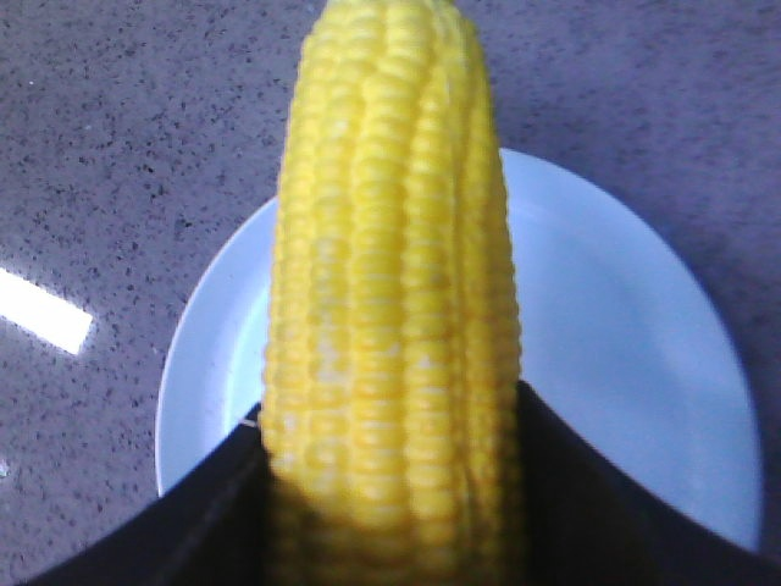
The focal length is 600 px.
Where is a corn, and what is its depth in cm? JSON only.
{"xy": [392, 372], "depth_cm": 8.5}
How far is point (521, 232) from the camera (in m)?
0.205
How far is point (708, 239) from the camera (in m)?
0.195
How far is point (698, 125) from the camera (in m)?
0.206
